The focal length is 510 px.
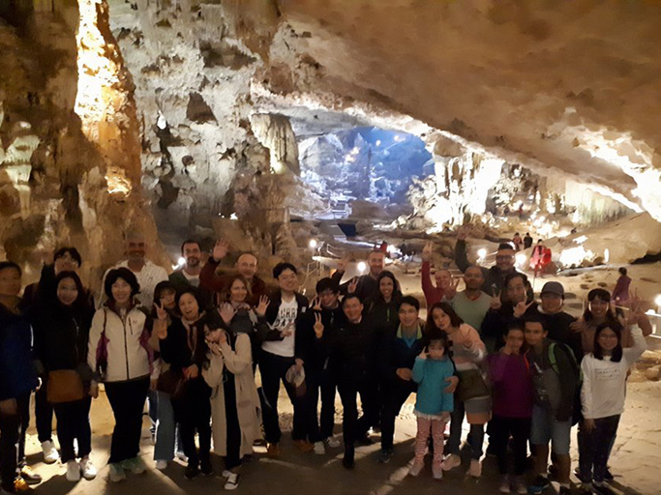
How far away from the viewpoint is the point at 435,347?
3.99 metres

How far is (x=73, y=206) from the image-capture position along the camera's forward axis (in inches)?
315

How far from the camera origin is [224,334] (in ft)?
12.5

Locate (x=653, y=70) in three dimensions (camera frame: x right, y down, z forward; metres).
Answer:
(4.59, -2.52, 7.26)

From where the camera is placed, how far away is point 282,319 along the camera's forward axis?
4.33m

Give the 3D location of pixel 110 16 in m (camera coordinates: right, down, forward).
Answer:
(-5.73, -6.02, 13.25)

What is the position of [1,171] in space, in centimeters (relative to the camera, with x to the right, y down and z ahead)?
(-444, -103, 686)

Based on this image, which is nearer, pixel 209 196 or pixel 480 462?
pixel 480 462

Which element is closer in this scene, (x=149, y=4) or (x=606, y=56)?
(x=606, y=56)

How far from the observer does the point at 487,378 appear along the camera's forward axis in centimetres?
408

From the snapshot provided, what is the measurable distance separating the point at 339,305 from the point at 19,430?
2642 millimetres

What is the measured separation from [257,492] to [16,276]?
2.36 m

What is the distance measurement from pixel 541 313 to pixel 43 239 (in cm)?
666

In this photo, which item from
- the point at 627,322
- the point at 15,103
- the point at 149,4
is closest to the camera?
the point at 627,322

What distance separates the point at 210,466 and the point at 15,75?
6.09 meters

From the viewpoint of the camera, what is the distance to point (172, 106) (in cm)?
1591

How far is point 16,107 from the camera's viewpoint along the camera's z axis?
23.2 feet

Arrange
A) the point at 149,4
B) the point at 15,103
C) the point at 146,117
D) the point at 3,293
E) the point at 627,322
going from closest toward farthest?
the point at 3,293 < the point at 627,322 < the point at 15,103 < the point at 149,4 < the point at 146,117

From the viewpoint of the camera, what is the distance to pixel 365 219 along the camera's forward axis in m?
31.6

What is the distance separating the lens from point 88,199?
321 inches

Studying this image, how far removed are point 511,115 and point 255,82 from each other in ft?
28.2

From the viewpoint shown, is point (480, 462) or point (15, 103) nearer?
point (480, 462)

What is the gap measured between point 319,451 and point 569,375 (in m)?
2.18
